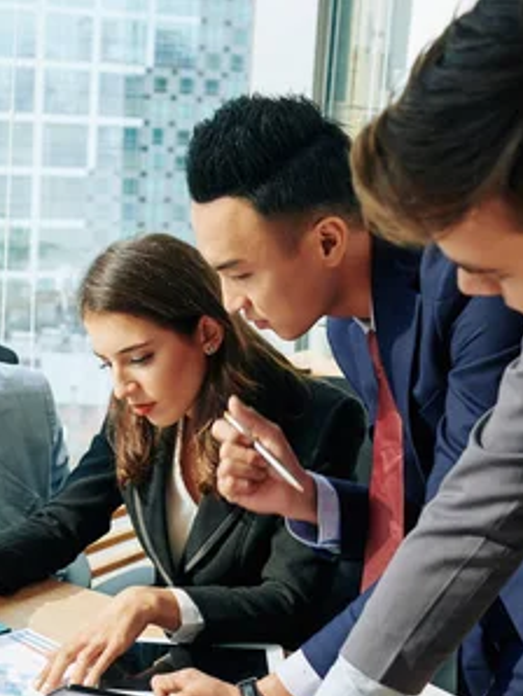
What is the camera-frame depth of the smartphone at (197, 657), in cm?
148.6
